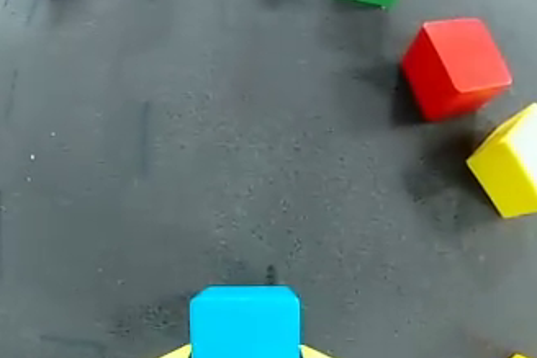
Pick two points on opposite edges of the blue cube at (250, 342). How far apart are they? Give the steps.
Actual size ≈ 3.1 cm
Endpoints: (190, 342), (300, 342)
Size in the image = 300 − 190 = 110 px
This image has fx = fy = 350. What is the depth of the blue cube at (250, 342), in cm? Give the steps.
Depth = focal length × actual size ÷ size in the image = 350 × 3.1 ÷ 110 = 9.9 cm
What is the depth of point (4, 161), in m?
0.145
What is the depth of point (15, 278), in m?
0.138
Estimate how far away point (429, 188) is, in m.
0.123
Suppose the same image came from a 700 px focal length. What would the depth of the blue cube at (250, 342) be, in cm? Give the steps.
Depth = focal length × actual size ÷ size in the image = 700 × 3.1 ÷ 110 = 19.7 cm
